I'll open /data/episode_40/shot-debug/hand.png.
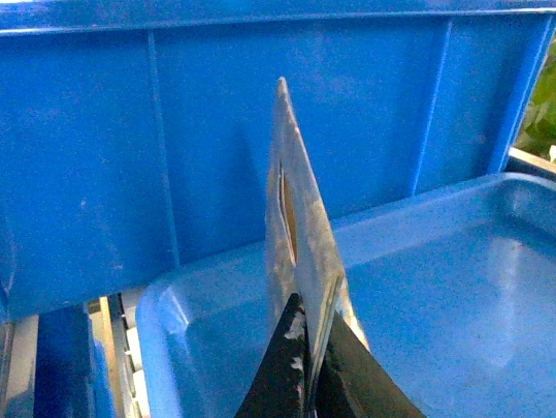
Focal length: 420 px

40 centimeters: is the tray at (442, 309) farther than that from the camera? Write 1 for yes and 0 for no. 0
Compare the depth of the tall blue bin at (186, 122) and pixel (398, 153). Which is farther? pixel (398, 153)
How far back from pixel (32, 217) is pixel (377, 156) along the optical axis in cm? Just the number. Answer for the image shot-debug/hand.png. 9.7
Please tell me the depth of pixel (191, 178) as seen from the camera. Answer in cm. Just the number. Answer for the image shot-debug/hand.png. 25.6
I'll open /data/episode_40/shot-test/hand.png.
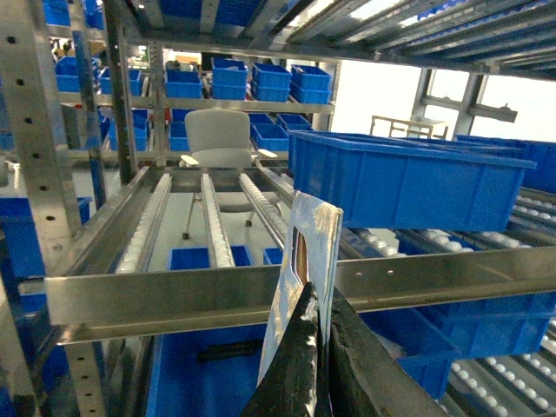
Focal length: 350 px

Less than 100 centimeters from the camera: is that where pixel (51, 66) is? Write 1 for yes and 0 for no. 1
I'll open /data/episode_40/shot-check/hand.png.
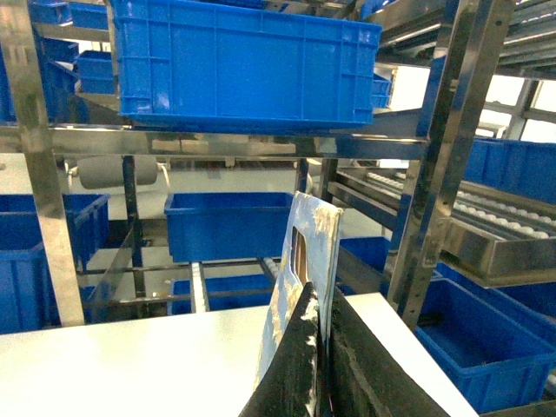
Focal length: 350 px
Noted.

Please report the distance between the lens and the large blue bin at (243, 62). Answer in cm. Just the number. 52.9
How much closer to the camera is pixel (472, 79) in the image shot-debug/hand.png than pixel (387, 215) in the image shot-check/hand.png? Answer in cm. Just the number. 67.5
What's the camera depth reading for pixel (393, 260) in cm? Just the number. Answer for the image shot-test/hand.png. 60.4
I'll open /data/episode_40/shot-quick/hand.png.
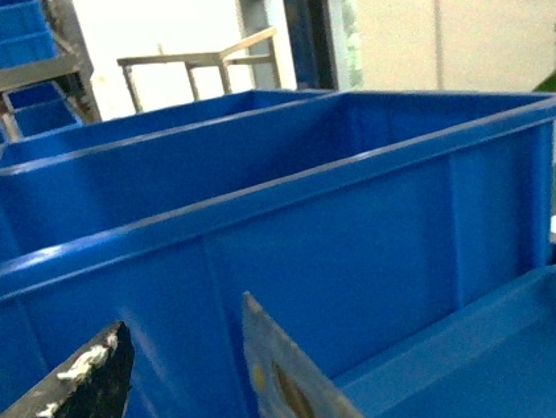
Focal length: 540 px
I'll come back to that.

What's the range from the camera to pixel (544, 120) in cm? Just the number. 43.0
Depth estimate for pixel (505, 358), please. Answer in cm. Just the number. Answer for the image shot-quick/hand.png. 41.0
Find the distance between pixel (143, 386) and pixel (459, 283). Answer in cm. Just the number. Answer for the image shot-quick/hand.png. 26.2
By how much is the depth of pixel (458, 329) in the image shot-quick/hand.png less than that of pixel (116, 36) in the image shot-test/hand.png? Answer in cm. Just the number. 58.6
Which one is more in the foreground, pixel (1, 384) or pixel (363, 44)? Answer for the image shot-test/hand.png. pixel (1, 384)
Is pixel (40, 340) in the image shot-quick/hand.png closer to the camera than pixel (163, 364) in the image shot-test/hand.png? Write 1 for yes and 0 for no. 1
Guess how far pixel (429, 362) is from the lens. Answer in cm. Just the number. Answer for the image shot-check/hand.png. 62.5
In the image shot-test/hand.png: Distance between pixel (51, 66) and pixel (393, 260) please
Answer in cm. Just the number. 61.1
